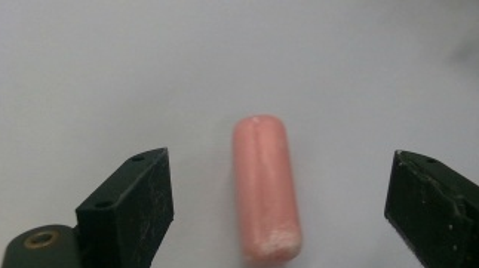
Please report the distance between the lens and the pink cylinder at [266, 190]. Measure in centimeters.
15.5
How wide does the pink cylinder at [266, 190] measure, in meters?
0.031
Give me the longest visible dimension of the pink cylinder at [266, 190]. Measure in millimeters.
77
